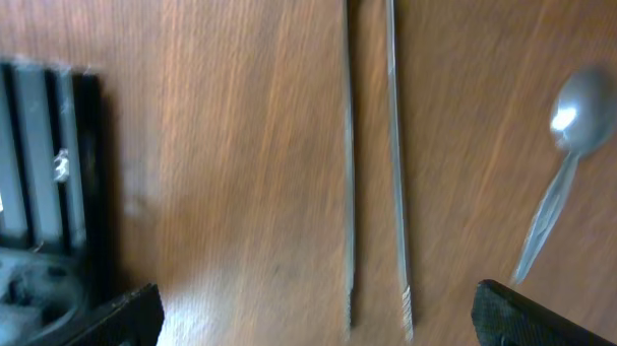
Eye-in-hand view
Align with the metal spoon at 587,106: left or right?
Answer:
right
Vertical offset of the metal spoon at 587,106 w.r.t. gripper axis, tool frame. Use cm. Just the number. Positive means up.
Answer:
+3.3
